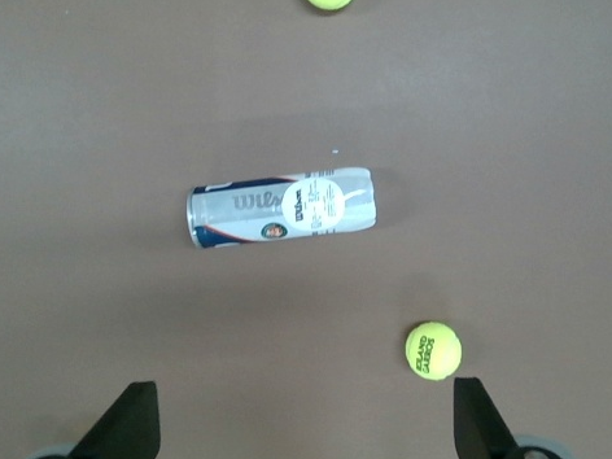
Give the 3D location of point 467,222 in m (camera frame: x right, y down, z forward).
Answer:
(0.204, -0.009, 0.623)

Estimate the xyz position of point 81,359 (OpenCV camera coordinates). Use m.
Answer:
(-0.296, 0.172, 0.691)

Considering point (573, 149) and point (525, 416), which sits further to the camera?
point (525, 416)

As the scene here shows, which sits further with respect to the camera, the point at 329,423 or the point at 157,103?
the point at 329,423

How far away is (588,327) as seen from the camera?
0.638 m

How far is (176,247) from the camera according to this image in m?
0.654

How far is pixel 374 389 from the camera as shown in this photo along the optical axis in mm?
673

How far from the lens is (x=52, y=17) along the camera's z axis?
2.003ft

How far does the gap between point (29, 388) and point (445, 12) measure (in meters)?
0.725

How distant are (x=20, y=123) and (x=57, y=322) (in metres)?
0.258

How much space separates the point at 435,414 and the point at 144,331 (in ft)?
1.314

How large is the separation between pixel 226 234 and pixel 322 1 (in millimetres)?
283

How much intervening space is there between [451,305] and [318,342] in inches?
7.11

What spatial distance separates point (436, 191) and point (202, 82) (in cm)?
31.8

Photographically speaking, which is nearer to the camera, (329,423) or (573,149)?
(573,149)

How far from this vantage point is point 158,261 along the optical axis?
0.659m

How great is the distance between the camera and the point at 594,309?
63.3 cm

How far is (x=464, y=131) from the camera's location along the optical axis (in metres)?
0.603

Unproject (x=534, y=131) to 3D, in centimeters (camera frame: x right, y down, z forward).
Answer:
(28.3, -12.1, 59.7)

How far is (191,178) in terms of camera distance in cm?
63.7

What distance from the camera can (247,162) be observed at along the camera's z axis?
62.9 cm
